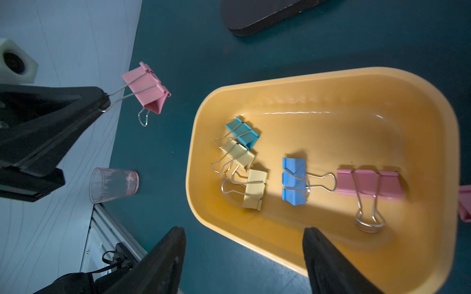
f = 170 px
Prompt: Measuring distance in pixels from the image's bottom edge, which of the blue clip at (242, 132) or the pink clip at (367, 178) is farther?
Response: The blue clip.

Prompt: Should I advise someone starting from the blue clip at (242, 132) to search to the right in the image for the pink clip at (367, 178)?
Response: Yes.

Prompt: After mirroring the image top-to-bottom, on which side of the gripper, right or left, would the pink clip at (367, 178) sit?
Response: Right.

